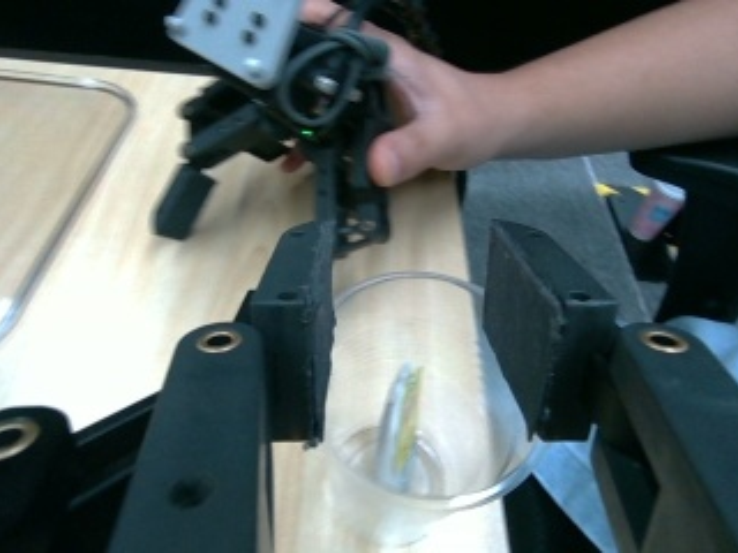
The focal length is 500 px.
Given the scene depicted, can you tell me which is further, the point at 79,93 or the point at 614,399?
the point at 79,93

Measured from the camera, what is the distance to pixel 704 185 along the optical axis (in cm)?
32.9

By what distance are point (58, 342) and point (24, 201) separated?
0.11m

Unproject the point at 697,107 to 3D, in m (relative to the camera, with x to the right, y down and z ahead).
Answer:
(0.198, -0.102, 0.296)

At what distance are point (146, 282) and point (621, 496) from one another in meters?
0.25

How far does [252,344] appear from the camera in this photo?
7.6cm

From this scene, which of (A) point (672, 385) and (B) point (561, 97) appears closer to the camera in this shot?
(A) point (672, 385)

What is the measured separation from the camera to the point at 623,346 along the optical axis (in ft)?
0.25

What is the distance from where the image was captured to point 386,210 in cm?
23.8

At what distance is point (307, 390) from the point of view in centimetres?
8.5

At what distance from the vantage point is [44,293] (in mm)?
254

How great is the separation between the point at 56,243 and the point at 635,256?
4.240 feet

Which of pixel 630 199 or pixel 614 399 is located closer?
pixel 614 399

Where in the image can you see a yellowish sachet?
(402, 418)

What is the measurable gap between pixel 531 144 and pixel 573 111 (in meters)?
0.03

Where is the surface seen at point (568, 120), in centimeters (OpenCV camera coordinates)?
(11.5, -9.0, 28.4)

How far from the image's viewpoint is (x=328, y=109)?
203 mm

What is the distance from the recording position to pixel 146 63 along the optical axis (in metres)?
0.40

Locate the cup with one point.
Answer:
[441,478]
